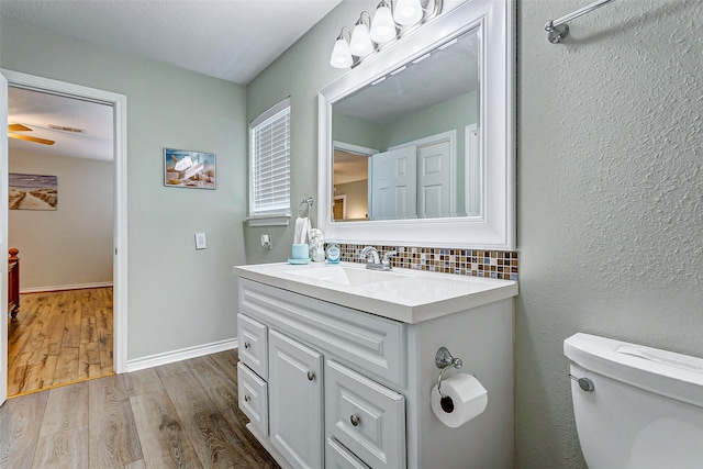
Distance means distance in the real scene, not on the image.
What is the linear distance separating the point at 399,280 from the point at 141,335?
88.4 inches

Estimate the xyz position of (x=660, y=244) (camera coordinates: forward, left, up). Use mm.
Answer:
(881, -796, -25)

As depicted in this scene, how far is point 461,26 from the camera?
1.32 meters

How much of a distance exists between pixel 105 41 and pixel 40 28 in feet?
1.12

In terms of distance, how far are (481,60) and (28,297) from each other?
22.1 ft

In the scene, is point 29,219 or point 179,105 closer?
point 179,105

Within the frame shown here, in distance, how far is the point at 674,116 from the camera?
2.81 ft

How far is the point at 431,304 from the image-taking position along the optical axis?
0.86 meters

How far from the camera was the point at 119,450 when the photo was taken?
62.5 inches

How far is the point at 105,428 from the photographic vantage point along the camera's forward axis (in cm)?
176

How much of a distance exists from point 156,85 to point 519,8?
2533 mm

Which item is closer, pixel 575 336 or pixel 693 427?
pixel 693 427

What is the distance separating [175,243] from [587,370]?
8.96ft

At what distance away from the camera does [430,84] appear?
148cm

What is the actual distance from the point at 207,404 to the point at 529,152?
6.93 feet

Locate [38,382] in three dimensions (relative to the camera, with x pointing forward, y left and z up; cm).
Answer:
(225, 206, -98)

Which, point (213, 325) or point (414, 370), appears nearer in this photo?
point (414, 370)

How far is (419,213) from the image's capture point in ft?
4.99

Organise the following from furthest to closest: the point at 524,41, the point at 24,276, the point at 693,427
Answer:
the point at 24,276 → the point at 524,41 → the point at 693,427

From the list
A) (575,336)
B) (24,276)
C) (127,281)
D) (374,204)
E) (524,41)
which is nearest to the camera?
(575,336)

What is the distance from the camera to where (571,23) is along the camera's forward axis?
104 cm

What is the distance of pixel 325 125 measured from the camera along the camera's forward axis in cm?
205

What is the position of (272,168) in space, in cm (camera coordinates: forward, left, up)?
(271, 62, 52)
